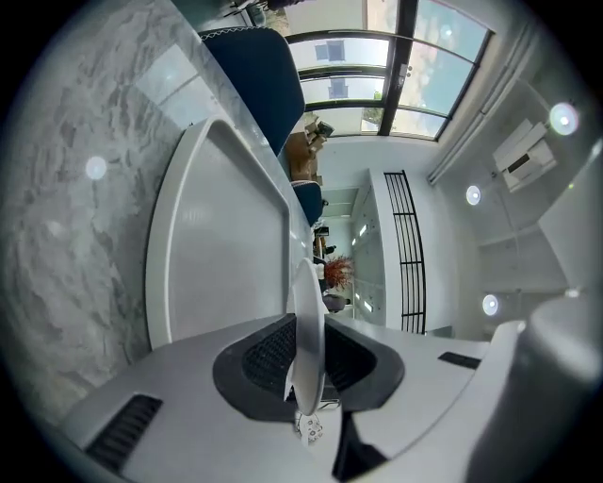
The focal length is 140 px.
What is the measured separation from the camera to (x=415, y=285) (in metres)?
3.202

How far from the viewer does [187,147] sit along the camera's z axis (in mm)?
84

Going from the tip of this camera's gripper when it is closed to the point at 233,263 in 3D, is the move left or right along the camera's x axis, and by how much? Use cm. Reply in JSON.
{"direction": "left", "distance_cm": 9.1}

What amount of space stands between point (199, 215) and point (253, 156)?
114mm

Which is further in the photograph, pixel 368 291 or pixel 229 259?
pixel 368 291

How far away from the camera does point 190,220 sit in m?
0.101

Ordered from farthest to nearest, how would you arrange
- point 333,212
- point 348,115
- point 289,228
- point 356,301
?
1. point 333,212
2. point 356,301
3. point 348,115
4. point 289,228

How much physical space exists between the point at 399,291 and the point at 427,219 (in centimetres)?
227.2

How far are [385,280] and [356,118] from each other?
4.155 meters

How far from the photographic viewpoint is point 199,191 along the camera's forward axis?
10.8 cm

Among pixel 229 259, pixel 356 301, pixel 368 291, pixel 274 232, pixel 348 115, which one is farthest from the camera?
pixel 356 301

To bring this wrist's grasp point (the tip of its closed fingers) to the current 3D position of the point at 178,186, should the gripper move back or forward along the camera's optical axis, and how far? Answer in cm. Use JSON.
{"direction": "back", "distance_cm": 3.3}

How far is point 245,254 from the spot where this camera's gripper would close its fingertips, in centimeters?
11.7

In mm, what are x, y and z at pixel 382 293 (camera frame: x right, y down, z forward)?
(2156, 1408, 3489)

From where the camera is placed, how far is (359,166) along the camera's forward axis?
390.1cm

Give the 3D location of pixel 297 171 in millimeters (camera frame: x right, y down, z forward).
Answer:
(-175, -1749, 3253)

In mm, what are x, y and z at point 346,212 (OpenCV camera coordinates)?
(1765, -1264, 5792)

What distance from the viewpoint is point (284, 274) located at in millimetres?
301

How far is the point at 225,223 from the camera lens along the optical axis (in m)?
0.146

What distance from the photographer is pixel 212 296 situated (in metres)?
0.119

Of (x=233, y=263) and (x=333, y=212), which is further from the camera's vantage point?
(x=333, y=212)

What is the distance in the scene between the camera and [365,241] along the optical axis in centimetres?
503.5

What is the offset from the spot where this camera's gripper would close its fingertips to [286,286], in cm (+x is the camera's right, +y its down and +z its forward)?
(-4.6, 4.3, 19.2)

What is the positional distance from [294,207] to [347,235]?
5.694m

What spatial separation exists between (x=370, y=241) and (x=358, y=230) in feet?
4.110

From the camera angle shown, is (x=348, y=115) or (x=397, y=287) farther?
(x=397, y=287)

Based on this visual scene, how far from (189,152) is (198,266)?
9.6 centimetres
